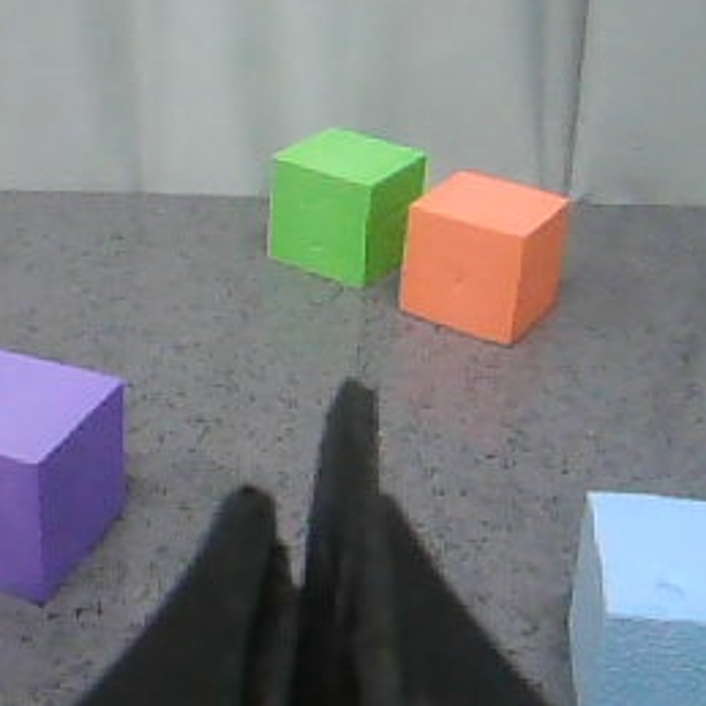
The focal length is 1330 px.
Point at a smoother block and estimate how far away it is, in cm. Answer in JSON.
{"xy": [489, 235], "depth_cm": 63.3}
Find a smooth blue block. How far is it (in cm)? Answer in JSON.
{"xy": [688, 614], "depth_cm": 39.7}
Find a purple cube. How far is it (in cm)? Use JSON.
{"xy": [9, 464], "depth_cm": 44.7}
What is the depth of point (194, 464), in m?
0.55
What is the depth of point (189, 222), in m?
0.77
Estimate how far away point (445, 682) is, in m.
0.09
